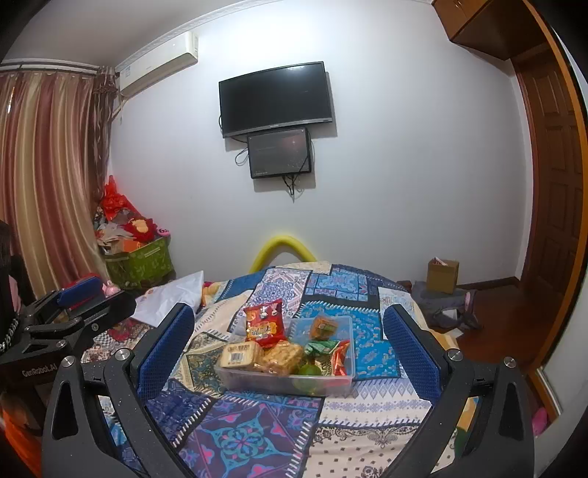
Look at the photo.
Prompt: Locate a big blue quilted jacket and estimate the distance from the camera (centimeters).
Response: Can't see any big blue quilted jacket.

